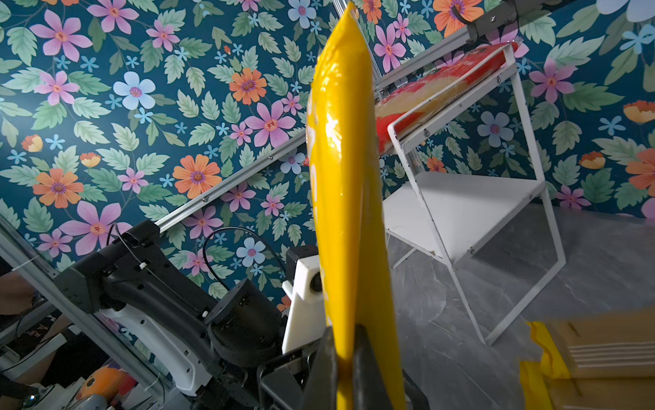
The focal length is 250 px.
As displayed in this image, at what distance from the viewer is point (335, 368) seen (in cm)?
7.0

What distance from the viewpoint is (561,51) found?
1.263 ft

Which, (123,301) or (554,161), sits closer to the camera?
(123,301)

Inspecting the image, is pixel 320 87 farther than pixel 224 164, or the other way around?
pixel 224 164

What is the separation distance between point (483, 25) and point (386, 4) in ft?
1.01

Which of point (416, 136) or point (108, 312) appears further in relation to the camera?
point (108, 312)

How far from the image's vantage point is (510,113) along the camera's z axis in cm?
51.9

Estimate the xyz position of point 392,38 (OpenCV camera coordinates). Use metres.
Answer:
(0.188, -0.449, 0.682)

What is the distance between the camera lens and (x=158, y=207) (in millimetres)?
704

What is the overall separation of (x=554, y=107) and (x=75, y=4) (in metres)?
1.07

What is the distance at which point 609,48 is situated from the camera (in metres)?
0.34

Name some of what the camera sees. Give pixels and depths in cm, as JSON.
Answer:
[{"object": "white shelf", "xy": [458, 209], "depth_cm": 41.2}]

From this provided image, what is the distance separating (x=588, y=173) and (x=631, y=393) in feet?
1.22

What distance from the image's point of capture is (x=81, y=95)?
626mm

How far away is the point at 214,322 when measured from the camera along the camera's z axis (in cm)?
26.7

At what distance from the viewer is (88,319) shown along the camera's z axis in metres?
0.66

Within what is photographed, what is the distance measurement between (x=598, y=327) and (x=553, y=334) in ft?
0.16

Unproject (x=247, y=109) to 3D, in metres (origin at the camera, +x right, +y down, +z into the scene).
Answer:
(-0.236, -0.268, 0.742)
